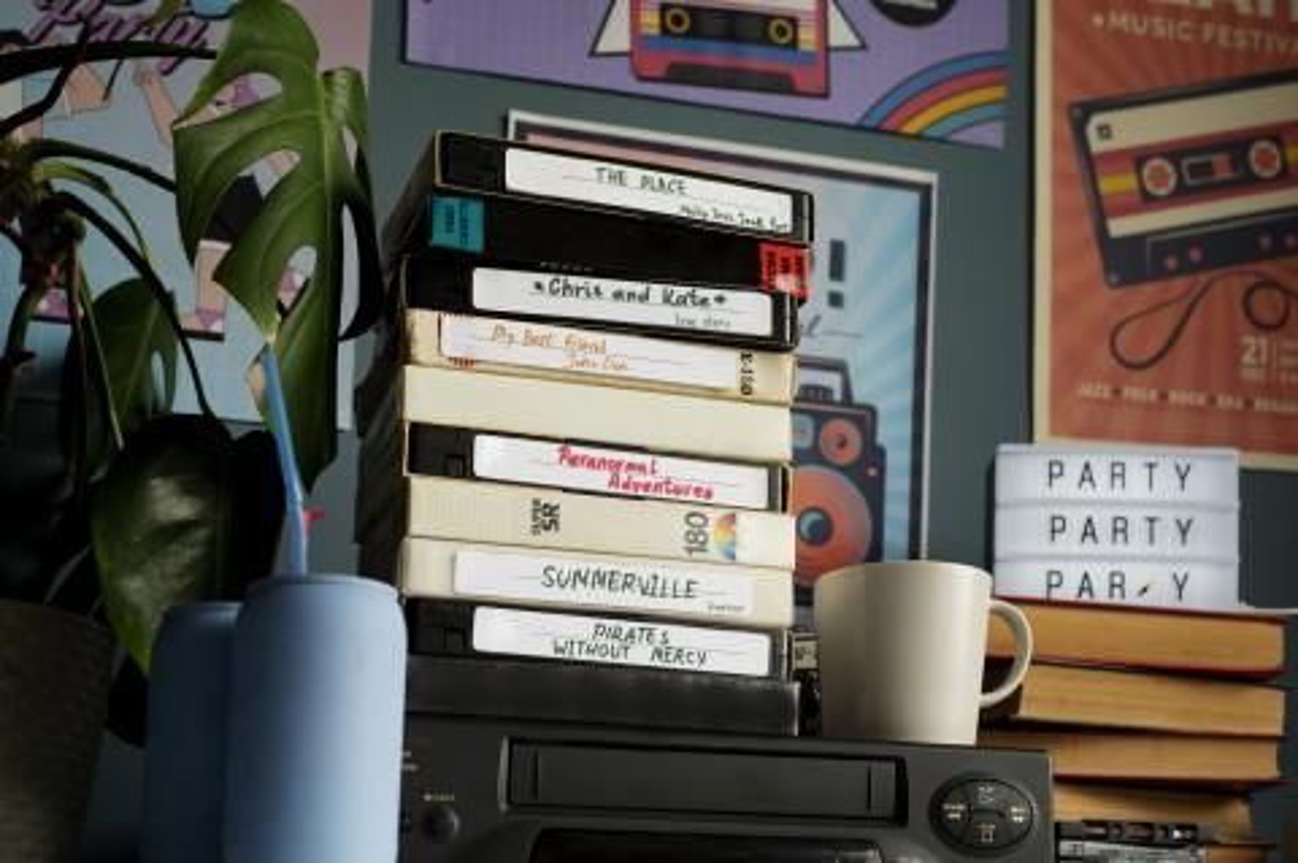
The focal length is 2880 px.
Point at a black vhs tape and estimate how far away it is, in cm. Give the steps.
Position in the image: (590, 242)
Edges: (390, 220), (807, 269)
Apparent span = sqrt((807 - 390)**2 + (269 - 220)**2) = 420 px
Actual span ~ 19.4 cm
Depth = focal length * actual span / apparent span = 2880 * 19.4 / 420 = 133.0 cm
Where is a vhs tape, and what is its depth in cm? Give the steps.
Position in the image: (571, 358)
Edges: (382, 347), (793, 374)
Apparent span = sqrt((793 - 382)**2 + (374 - 347)**2) = 412 px
Actual span ~ 18.9 cm
Depth = focal length * actual span / apparent span = 2880 * 18.9 / 412 = 132.1 cm
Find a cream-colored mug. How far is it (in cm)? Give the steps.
Position in the image: (909, 650)
Edges: (820, 656), (1031, 642)
Apparent span = sqrt((1031 - 820)**2 + (656 - 642)**2) = 211 px
Actual span ~ 9.9 cm
Depth = focal length * actual span / apparent span = 2880 * 9.9 / 211 = 135.1 cm
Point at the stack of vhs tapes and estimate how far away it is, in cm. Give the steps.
Position in the image: (585, 436)
Edges: (563, 155), (612, 718)
Apparent span = sqrt((612 - 563)**2 + (718 - 155)**2) = 565 px
Actual span ~ 25.8 cm
Depth = focal length * actual span / apparent span = 2880 * 25.8 / 565 = 131.5 cm
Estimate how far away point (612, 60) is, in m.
1.682
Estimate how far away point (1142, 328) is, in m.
1.759
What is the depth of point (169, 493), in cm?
129.5
